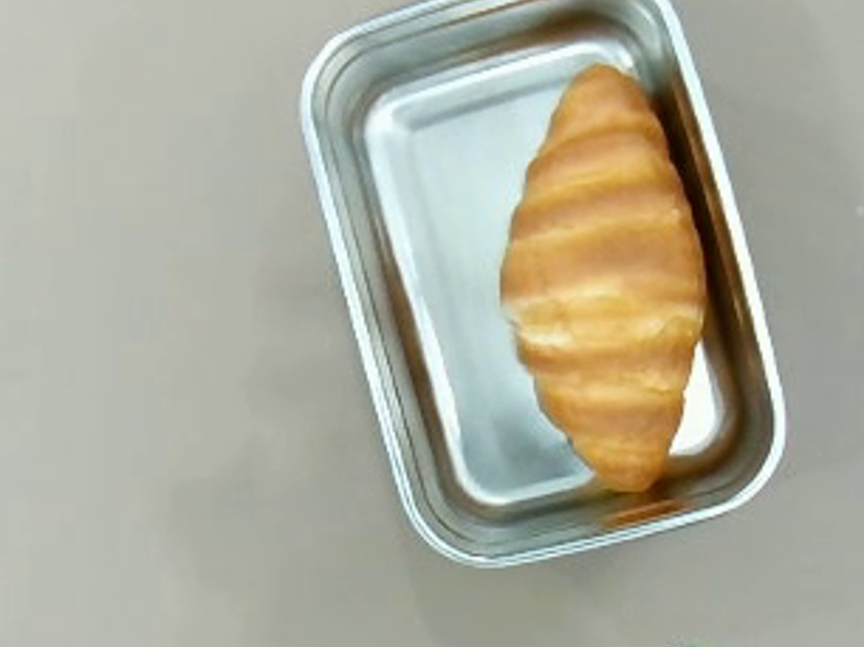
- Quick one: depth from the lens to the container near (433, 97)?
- 14.6 inches.
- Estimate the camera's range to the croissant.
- 12.7 inches.
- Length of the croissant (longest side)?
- 5.8 inches.
